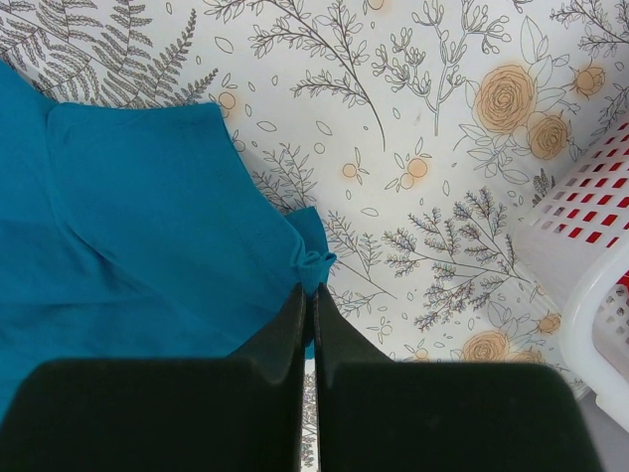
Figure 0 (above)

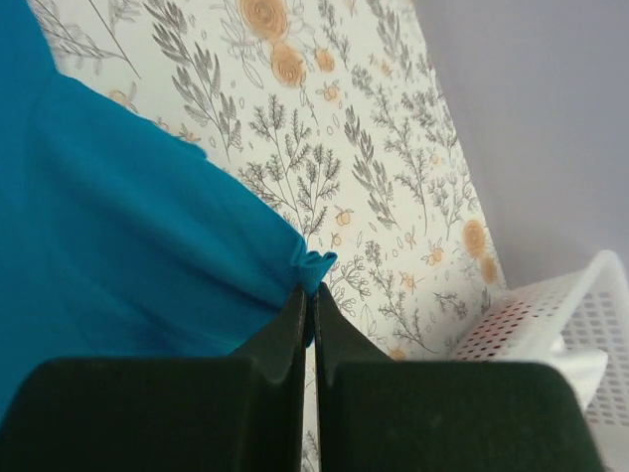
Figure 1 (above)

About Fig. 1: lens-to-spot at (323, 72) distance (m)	0.308
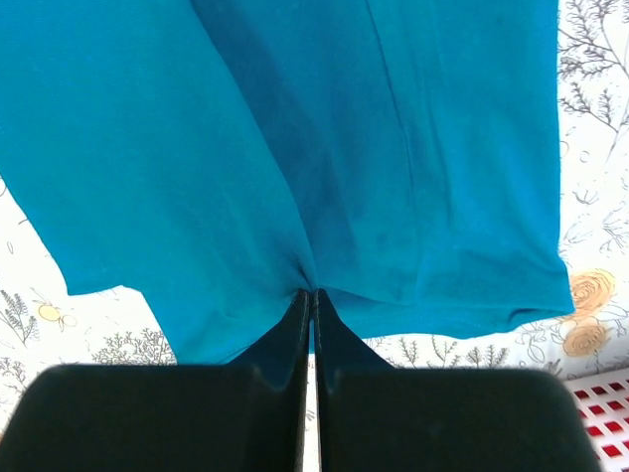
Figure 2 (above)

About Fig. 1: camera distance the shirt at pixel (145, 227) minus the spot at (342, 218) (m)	-0.106
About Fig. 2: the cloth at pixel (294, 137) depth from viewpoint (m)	0.168
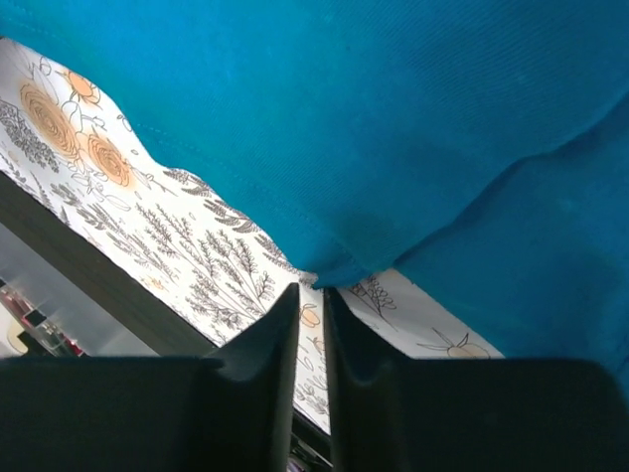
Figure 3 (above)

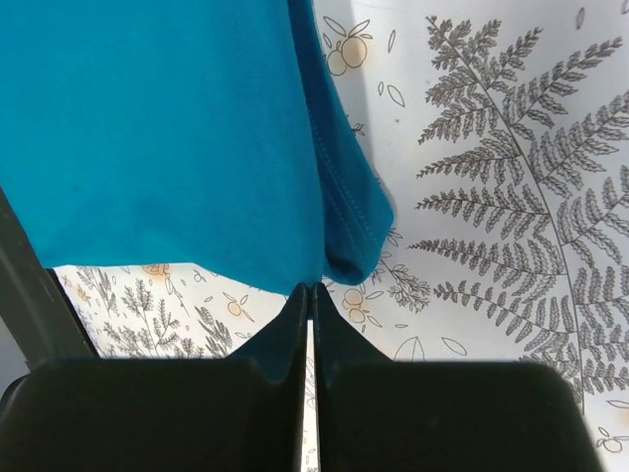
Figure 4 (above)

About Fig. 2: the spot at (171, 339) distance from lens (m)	0.218
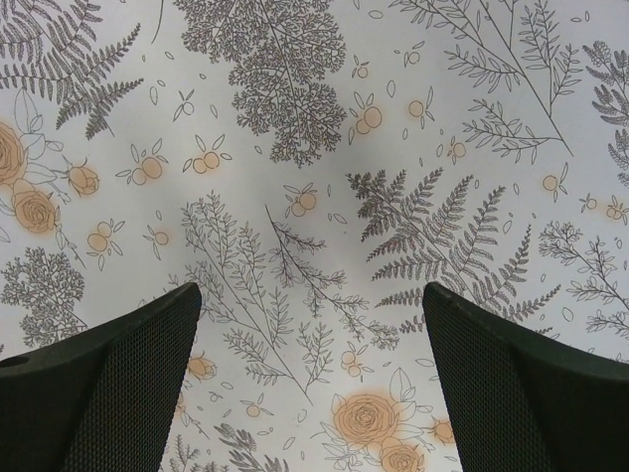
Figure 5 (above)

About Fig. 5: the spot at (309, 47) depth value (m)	0.212
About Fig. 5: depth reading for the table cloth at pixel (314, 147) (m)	0.224
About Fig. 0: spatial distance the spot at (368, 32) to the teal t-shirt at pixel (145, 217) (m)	0.153
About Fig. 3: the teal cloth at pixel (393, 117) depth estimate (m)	0.078
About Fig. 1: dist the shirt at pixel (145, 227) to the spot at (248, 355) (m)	0.144
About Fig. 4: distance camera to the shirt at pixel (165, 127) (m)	0.176
